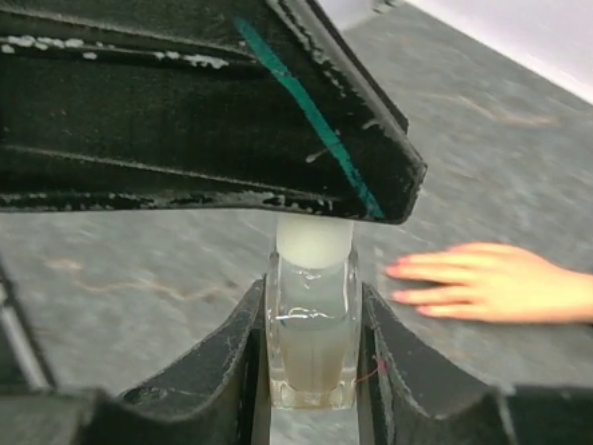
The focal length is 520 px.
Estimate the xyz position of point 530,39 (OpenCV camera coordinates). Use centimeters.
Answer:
(33.3, -26.0, 72.1)

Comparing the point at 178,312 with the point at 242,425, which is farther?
the point at 178,312

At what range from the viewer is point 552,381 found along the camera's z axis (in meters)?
0.451

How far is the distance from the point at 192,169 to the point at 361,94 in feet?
0.097

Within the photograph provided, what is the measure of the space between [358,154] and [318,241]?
0.032m

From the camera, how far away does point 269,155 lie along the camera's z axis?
85mm

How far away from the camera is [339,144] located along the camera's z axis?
0.085m

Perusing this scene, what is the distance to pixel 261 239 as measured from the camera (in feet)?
1.900

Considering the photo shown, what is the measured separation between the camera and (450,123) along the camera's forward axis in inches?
26.23

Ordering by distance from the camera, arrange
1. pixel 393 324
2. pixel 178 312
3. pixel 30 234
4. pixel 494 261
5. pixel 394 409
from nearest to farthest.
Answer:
1. pixel 394 409
2. pixel 393 324
3. pixel 494 261
4. pixel 178 312
5. pixel 30 234

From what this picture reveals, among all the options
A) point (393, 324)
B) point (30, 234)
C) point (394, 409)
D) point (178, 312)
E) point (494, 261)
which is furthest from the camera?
point (30, 234)

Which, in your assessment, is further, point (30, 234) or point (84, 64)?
point (30, 234)

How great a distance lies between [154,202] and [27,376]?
49.8cm

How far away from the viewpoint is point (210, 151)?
8.5 centimetres

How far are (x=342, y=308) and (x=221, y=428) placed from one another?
52 millimetres

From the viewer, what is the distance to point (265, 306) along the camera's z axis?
0.127 m

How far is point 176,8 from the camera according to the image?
74mm

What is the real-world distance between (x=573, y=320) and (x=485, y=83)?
14.84 inches

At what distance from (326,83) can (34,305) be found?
0.561 metres

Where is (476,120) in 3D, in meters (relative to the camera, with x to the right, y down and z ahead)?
(0.233, -0.131, 0.664)

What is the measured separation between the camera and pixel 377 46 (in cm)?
78.6

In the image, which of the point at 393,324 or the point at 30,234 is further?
the point at 30,234

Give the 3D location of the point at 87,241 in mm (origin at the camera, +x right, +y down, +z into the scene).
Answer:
(-236, 21, 602)
